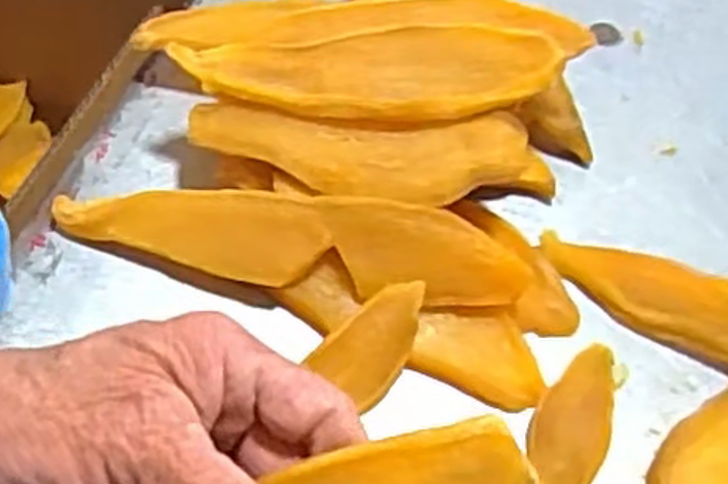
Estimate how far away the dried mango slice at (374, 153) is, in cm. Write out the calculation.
Opposite edges: (189, 142), (524, 159)
Real span ≈ 13.6 cm
Span in pixels = √((524 − 189)² + (159 − 142)²) = 335 px
Focal length ≈ 980 px
Depth = focal length × real span / span in pixels = 980 × 13.6 / 335 = 39.8 cm
